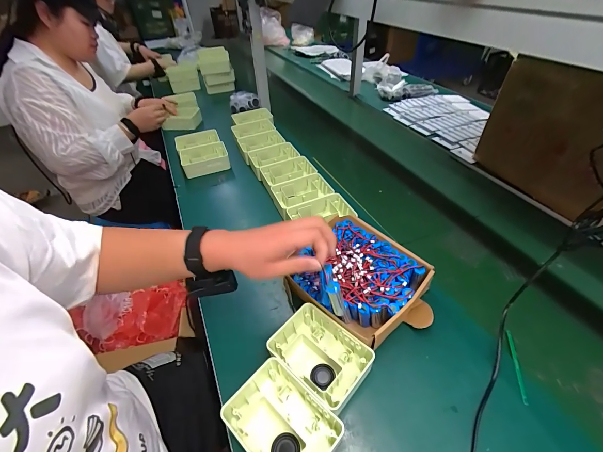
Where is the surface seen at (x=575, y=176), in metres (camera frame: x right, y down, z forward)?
(0.628, -0.114, 0.665)

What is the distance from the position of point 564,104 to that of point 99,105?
4.246 feet

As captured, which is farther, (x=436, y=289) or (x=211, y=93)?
(x=211, y=93)

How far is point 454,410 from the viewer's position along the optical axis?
41.5 centimetres

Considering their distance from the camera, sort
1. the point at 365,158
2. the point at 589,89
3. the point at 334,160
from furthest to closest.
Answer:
the point at 334,160 → the point at 365,158 → the point at 589,89

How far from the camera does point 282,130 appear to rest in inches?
51.76

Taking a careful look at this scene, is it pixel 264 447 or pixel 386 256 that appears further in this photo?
pixel 386 256

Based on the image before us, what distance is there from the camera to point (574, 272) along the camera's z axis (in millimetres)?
614

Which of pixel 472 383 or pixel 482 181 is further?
pixel 482 181

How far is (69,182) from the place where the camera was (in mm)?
1074

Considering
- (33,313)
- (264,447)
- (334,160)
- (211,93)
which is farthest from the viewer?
(211,93)

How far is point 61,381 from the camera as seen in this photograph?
25.4cm

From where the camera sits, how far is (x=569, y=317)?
528mm

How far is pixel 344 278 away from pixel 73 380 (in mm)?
365

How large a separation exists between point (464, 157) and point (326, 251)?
0.756 meters

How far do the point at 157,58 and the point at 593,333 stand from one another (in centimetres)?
217.3

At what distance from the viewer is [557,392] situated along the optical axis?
42.7 cm

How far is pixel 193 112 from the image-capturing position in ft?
3.737

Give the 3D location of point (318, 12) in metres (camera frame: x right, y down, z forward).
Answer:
(0.037, -0.472, 0.641)

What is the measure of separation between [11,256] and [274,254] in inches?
10.43

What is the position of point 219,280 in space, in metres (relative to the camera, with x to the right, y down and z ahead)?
(-0.124, 0.082, 0.439)

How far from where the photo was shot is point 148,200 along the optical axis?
3.993 ft

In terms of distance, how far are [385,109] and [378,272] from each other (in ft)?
3.100
